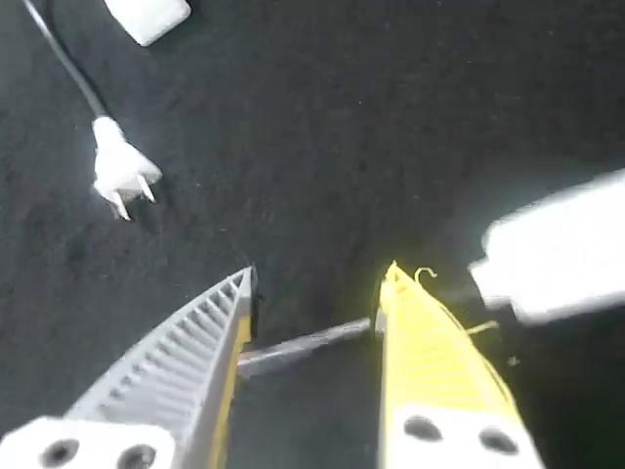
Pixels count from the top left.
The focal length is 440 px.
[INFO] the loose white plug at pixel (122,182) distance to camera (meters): 0.195
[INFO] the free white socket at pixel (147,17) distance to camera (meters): 0.218
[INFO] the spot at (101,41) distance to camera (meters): 0.250
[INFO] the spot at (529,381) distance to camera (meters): 0.134
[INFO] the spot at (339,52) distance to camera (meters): 0.194
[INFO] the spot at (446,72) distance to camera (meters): 0.175
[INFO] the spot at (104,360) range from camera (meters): 0.179
